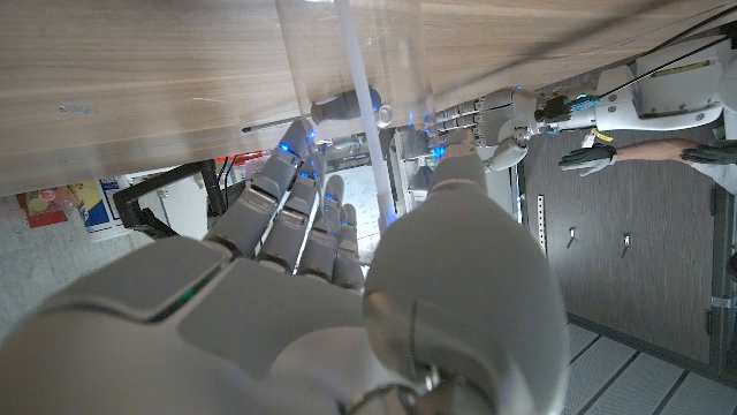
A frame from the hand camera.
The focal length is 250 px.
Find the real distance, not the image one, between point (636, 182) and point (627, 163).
Around 0.12 meters
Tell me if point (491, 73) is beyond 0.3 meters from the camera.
Yes
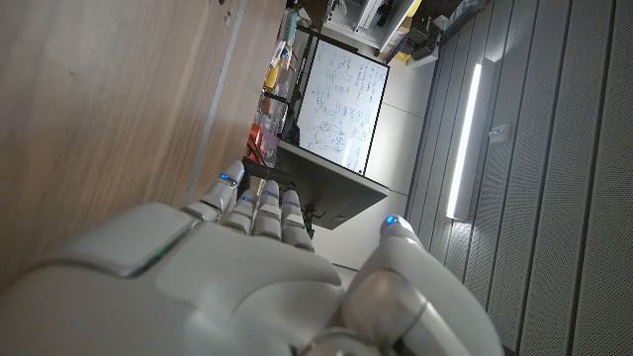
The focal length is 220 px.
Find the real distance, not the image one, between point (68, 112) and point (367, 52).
Around 2.55 meters
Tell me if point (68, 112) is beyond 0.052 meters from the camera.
Yes
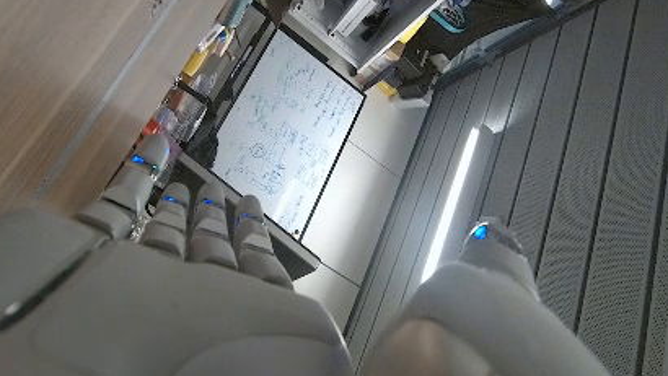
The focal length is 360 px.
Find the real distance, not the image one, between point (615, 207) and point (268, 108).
Around 1.74 meters
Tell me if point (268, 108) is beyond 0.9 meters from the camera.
Yes
